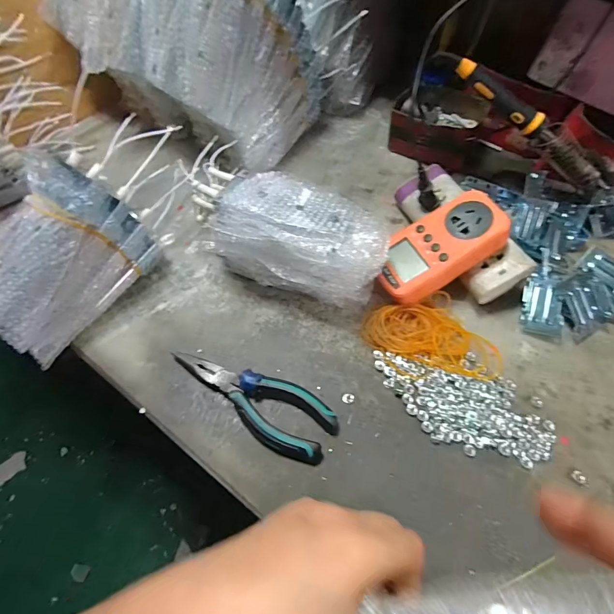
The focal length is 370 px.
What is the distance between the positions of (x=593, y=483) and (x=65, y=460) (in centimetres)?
121.1

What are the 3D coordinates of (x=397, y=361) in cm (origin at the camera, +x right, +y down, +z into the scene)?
(8.6, 5.2, 35.6)

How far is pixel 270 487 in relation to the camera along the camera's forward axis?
0.299 m

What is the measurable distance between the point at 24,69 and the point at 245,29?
0.935ft

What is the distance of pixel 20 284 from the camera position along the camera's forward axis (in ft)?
1.031

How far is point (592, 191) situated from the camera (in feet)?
1.457

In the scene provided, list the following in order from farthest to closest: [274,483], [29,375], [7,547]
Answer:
[29,375], [7,547], [274,483]

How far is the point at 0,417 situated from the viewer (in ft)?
3.578

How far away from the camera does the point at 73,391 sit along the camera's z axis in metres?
1.152

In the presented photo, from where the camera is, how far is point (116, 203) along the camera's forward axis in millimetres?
334

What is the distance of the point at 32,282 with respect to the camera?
315 millimetres

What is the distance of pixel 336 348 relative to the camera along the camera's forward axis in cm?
36.6

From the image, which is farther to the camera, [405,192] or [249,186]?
[405,192]

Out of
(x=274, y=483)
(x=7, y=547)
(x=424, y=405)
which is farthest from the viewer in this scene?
(x=7, y=547)

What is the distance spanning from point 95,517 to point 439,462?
106.3 cm

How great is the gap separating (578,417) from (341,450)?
0.702 feet

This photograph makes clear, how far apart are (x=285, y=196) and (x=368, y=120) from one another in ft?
0.977

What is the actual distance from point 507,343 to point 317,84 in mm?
402

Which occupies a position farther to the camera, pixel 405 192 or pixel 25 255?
pixel 405 192

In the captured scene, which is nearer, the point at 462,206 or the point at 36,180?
the point at 36,180

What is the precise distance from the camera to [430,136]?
48.7 cm

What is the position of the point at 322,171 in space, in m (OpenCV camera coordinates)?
(0.021, -0.181, 0.502)

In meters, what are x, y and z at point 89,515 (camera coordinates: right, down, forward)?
(-0.584, 0.560, 1.005)
